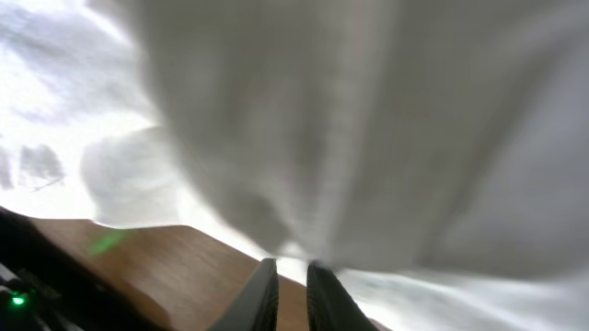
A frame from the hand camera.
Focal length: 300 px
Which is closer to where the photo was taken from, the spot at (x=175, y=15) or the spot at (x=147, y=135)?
The spot at (x=175, y=15).

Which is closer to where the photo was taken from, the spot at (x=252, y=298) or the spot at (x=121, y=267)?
The spot at (x=252, y=298).

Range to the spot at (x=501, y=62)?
2.8 inches.

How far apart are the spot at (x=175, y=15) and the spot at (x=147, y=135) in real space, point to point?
1.9 inches.

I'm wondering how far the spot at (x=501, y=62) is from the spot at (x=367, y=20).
1.3 inches.

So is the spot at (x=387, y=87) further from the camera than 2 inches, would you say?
Yep.

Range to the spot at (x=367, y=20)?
3.1 inches.

